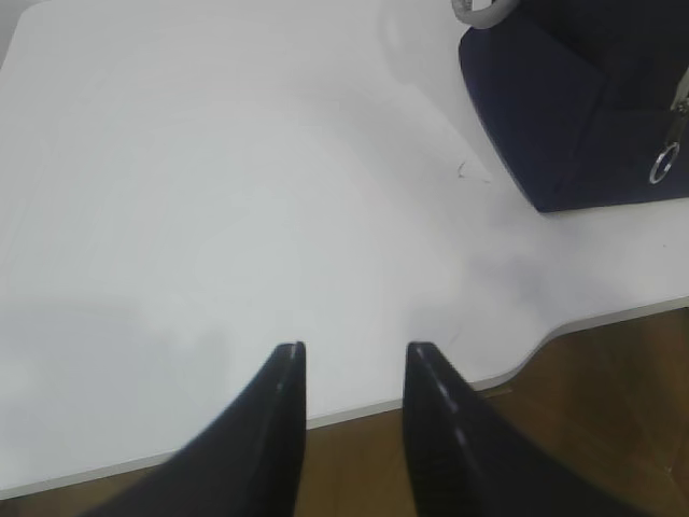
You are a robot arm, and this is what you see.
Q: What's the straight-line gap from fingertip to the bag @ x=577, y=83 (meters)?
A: 0.282
